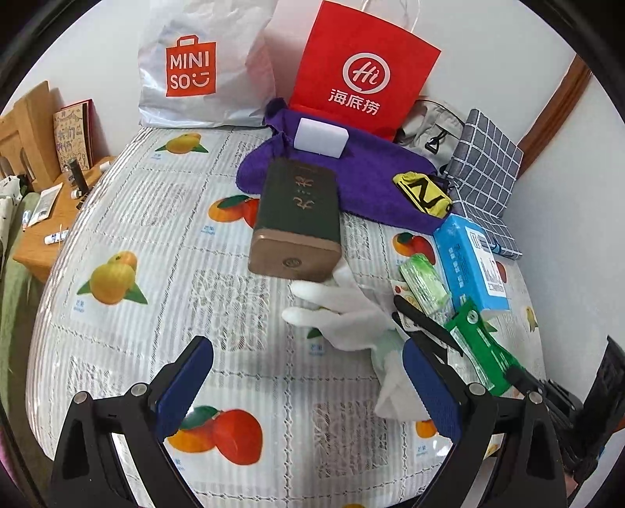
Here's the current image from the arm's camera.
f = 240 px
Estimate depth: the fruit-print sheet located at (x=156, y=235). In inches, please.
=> Close to 8.9 inches.
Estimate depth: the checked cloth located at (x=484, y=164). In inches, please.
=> Close to 15.2 inches.
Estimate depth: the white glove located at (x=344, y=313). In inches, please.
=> Close to 8.1 inches.
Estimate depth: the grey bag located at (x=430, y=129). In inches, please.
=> Close to 16.1 inches.
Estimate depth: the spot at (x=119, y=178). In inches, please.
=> Close to 9.6 inches.
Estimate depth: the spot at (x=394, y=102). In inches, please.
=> Close to 13.9 inches.
